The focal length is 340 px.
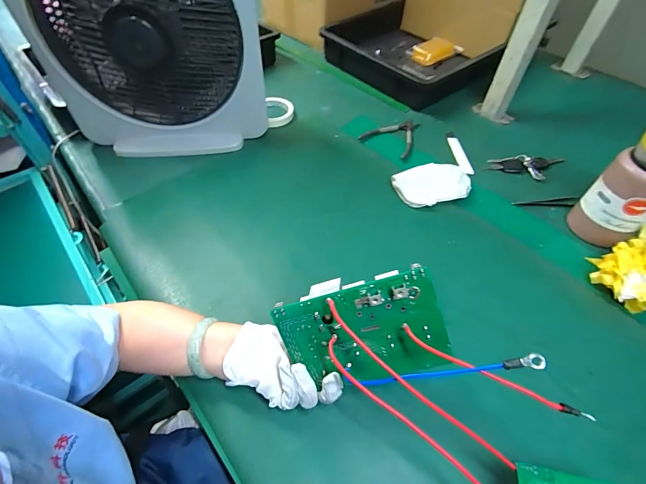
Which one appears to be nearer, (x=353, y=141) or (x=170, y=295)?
(x=170, y=295)

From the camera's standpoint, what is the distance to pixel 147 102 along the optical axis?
0.627 meters

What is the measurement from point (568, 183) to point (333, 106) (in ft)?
1.643

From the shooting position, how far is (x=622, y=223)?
0.532m

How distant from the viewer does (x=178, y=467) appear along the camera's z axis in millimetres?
424

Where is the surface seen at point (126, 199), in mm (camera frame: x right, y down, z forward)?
(-355, -76, 601)

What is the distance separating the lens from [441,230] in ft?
1.917

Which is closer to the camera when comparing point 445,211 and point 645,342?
point 645,342

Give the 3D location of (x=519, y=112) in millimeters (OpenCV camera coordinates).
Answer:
(452, -298, 824)

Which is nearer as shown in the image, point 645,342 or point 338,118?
point 645,342

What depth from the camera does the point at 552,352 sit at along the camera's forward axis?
1.483 feet

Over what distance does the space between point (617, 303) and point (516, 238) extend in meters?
0.154

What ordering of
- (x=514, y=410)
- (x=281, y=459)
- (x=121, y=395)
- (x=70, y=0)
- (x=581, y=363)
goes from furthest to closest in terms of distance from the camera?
(x=121, y=395), (x=70, y=0), (x=581, y=363), (x=514, y=410), (x=281, y=459)

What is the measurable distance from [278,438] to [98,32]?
25.15 inches

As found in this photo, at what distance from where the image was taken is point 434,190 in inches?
24.38

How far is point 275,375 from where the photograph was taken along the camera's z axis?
1.186 ft

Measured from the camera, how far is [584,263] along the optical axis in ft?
1.797

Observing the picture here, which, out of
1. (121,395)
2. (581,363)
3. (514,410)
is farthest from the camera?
(121,395)

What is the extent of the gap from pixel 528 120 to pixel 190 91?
28.45 inches

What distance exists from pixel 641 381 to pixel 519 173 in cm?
39.4

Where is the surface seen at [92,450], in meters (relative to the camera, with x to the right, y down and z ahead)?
(-0.195, 0.176, 0.273)

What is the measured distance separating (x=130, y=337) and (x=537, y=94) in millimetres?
1017

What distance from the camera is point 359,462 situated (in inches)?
14.25
